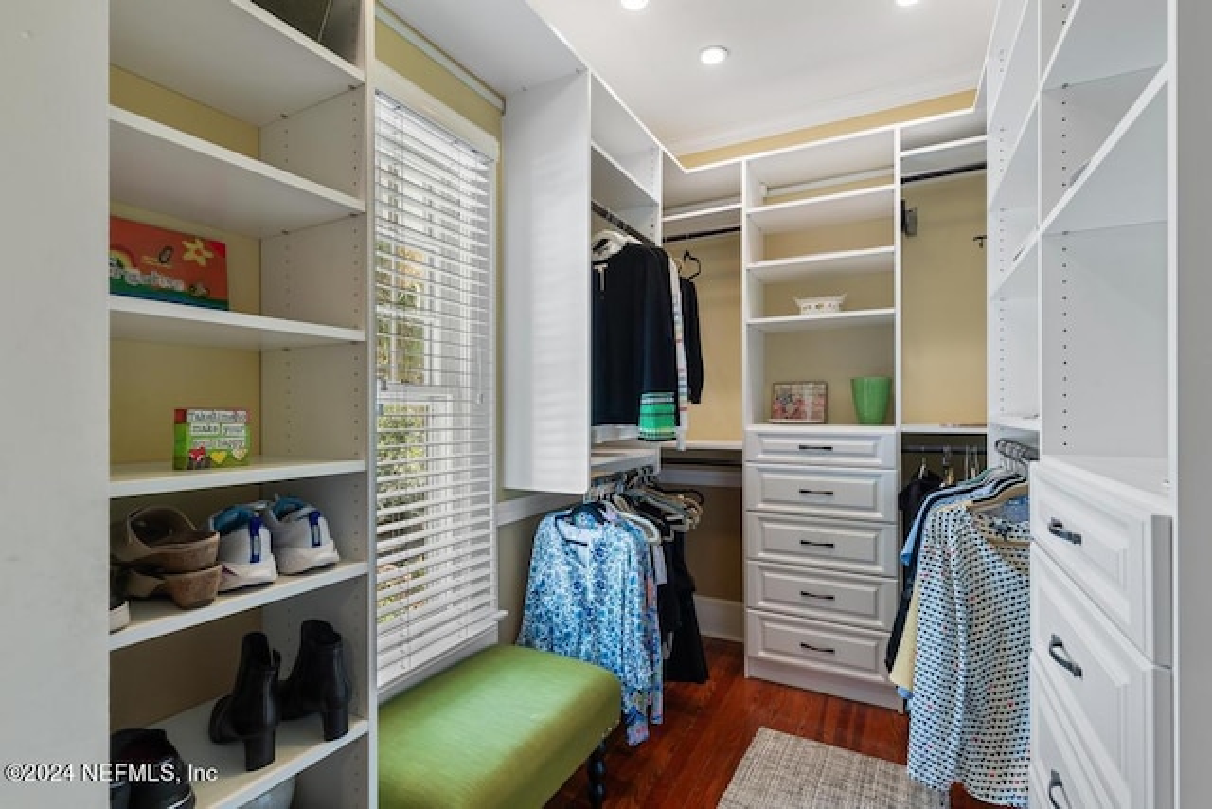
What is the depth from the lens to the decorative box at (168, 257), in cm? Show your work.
Opposite edges: (108, 254), (227, 271)
Actual size parallel to the image plane ~ 24.7 cm
Size in pixels = sqrt((227 - 108)**2 + (271 - 254)**2) = 120 px
Focal length ~ 560 px
Distance = focal length * actual size / size in pixels = 560 * 24.7 / 120 = 115.3 cm
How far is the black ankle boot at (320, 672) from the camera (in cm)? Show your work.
Opposite edges: (332, 626), (324, 739)
Actual size parallel to the image plane ~ 23.3 cm
Size in pixels = sqrt((332 - 324)**2 + (739 - 626)**2) = 113 px
Distance = focal length * actual size / size in pixels = 560 * 23.3 / 113 = 115.5 cm
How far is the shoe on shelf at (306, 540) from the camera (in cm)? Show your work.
Opposite edges: (288, 496), (306, 572)
Actual size parallel to the image plane ~ 16.2 cm
Size in pixels = sqrt((306 - 288)**2 + (572 - 496)**2) = 78 px
Distance = focal length * actual size / size in pixels = 560 * 16.2 / 78 = 116.3 cm
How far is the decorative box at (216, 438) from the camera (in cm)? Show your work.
Opposite edges: (173, 438), (250, 438)
Actual size parallel to the image plane ~ 14.5 cm
Size in pixels = 250 - 173 = 77 px
Distance = focal length * actual size / size in pixels = 560 * 14.5 / 77 = 105.5 cm
